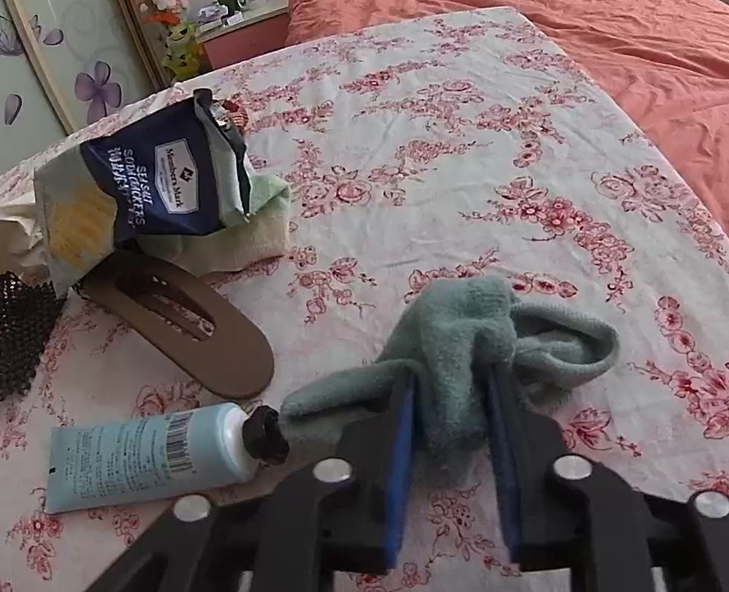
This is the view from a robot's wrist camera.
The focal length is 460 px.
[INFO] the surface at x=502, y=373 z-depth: 11 cm
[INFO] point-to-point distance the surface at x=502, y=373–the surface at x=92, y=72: 204 cm
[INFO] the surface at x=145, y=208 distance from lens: 16 cm
